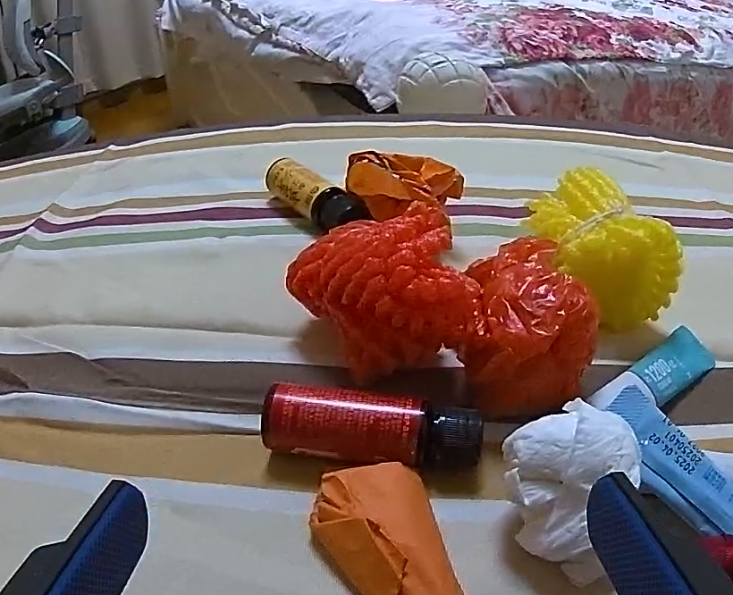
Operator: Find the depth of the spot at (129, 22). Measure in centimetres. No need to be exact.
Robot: Its depth is about 227 centimetres.
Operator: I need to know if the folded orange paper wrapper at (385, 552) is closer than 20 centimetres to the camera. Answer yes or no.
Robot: Yes.
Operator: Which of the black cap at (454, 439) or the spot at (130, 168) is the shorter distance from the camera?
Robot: The black cap at (454, 439), I think.
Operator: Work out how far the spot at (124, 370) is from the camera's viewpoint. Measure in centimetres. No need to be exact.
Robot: About 22 centimetres from the camera.
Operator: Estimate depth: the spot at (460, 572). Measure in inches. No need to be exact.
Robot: Close to 6 inches.
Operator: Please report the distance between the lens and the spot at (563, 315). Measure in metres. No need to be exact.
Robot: Roughly 0.17 metres from the viewpoint.
